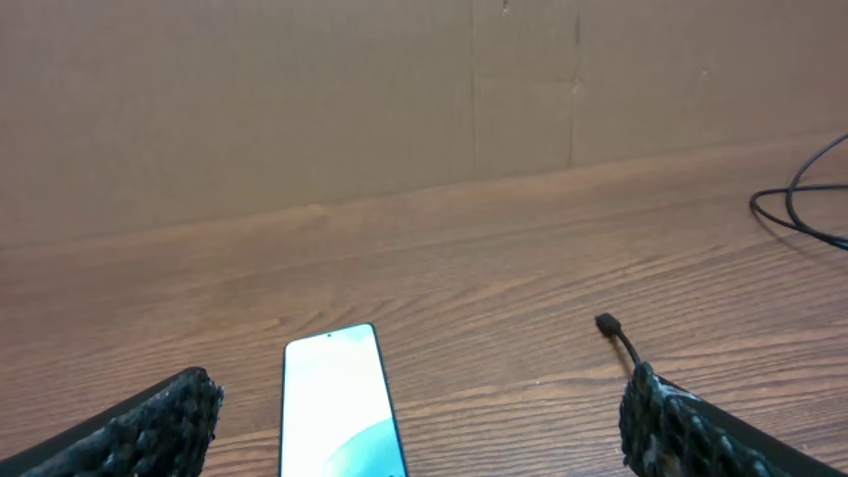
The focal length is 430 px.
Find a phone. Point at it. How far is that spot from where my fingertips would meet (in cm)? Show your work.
Where the fingertips would meet: pixel (421, 391), depth ≈ 9.5 cm
Phone: pixel (339, 436), depth ≈ 27.5 cm
Ahead = object depth - fingertip depth = 27.5 - 9.5 = 18.0 cm
Right of the fingertips ≈ -5.4 cm
Down from the fingertips ≈ 9.3 cm
Total distance = sqrt(ahead^2 + right^2 + down^2) = sqrt(18.0^2 + (-5.4)^2 + 9.3^2) = 21.0 cm
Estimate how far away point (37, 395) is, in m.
0.345
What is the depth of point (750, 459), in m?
0.062
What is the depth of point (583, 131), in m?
0.631
